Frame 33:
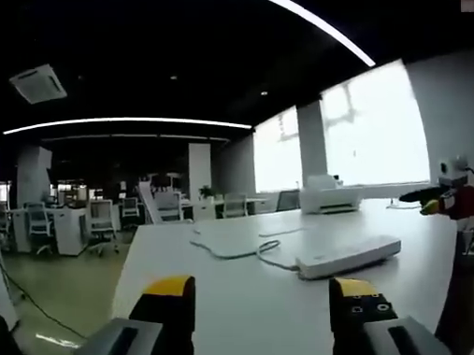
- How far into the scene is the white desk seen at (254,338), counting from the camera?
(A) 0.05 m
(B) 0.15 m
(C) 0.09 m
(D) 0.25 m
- B
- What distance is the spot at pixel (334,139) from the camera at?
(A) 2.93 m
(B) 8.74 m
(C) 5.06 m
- A
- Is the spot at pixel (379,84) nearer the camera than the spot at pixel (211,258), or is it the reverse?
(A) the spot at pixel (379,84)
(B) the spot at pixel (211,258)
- B
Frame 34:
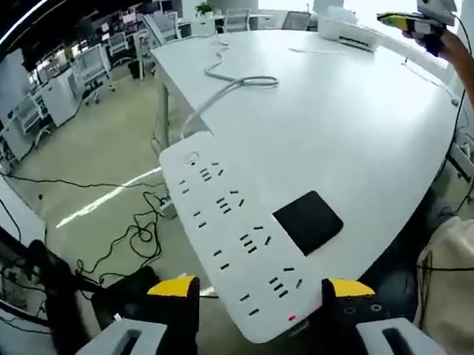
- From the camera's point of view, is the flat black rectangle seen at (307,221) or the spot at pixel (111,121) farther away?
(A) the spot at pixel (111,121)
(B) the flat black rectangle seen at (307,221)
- A
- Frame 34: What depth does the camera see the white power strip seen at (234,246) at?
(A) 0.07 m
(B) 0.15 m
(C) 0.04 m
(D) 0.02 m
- B
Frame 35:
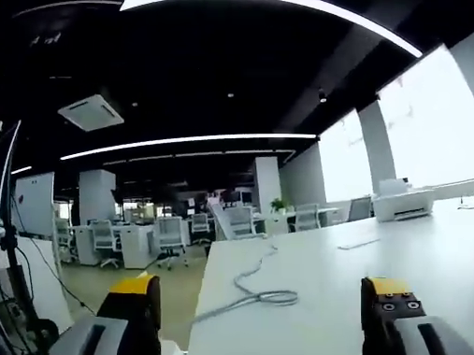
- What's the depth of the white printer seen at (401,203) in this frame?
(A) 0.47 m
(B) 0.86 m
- B
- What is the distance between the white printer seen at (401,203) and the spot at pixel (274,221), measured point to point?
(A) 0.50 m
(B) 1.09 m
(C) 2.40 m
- C
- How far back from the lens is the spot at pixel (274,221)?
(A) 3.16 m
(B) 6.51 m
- A
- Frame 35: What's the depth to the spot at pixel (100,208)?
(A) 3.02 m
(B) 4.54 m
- B
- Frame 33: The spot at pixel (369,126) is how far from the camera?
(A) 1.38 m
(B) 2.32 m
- B
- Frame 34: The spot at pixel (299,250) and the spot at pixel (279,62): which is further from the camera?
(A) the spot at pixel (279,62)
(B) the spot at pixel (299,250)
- A
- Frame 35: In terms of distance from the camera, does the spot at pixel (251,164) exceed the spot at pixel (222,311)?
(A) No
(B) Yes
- B
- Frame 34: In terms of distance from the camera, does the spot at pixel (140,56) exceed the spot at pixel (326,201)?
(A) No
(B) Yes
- B
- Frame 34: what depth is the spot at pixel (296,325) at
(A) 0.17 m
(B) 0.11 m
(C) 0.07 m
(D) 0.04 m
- B
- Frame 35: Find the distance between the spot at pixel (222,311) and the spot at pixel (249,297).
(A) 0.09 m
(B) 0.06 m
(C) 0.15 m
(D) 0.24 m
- B
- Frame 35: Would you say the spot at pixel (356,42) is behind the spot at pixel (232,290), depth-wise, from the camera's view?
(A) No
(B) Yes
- B
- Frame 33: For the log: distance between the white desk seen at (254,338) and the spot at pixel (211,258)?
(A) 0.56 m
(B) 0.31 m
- B
